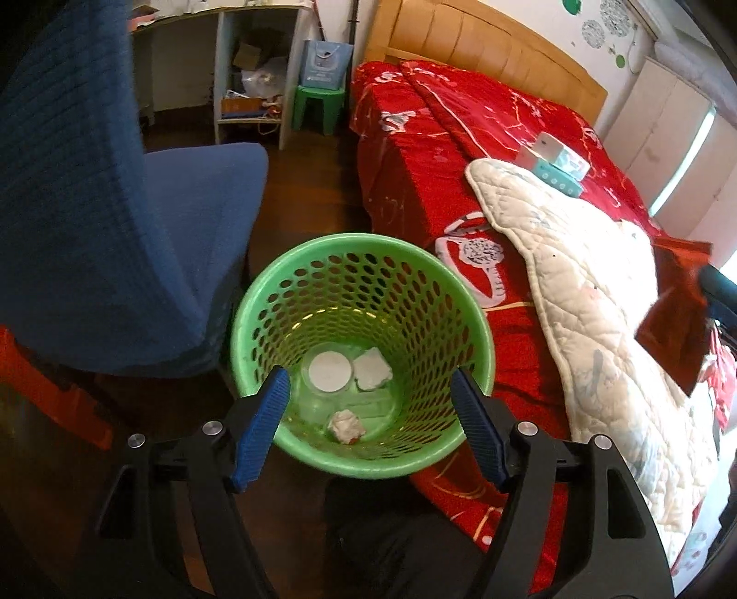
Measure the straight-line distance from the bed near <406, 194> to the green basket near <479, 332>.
About 334 mm

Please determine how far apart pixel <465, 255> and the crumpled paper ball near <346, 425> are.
About 310 mm

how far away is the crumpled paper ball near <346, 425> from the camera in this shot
About 408 mm

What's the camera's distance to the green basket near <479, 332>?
About 303 mm

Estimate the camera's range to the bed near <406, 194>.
About 528 mm

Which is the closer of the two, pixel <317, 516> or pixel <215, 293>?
Pixel <215, 293>

